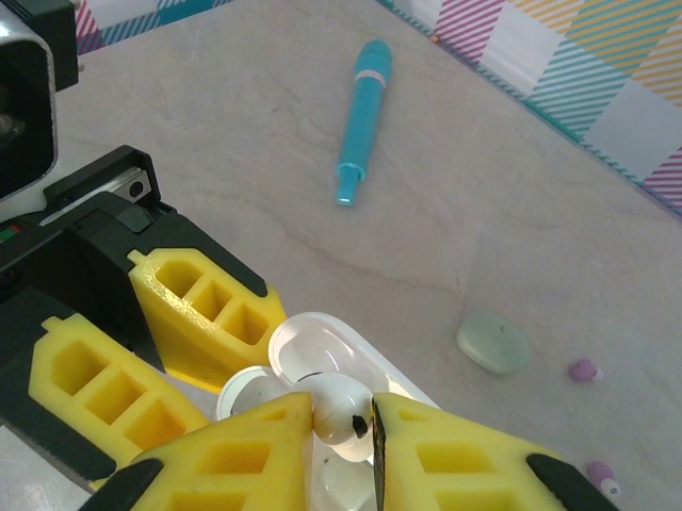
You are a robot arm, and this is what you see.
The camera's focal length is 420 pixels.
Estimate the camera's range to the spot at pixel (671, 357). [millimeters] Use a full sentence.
The distance from the camera to the spot at pixel (671, 357) is 378 millimeters.
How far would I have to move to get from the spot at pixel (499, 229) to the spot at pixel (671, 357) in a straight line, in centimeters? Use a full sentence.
The distance of the spot at pixel (499, 229) from the spot at pixel (671, 357) is about 19.1 centimeters.
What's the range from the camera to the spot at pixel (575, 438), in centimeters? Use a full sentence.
The camera sees the spot at pixel (575, 438) at a depth of 33.8 centimeters.
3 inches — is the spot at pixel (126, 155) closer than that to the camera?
no
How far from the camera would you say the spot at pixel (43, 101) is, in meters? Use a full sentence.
From the viewpoint of this photo, the spot at pixel (43, 101) is 0.082 meters away.
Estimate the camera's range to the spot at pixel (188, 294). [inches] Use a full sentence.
Seen from the camera, the spot at pixel (188, 294) lies at a depth of 4.6 inches.
